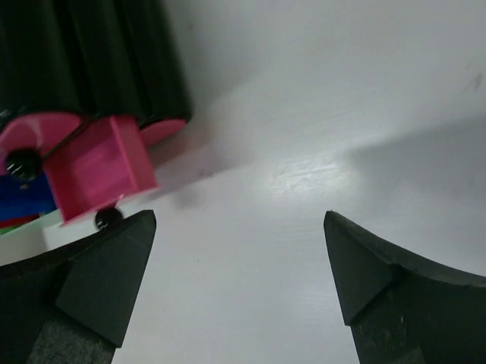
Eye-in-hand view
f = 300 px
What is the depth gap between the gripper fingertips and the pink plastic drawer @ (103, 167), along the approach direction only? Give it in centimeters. 14.0 centimetres
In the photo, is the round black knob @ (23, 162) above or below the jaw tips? above
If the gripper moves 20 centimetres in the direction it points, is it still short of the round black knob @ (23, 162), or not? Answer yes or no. no
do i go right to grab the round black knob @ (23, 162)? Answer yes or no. no
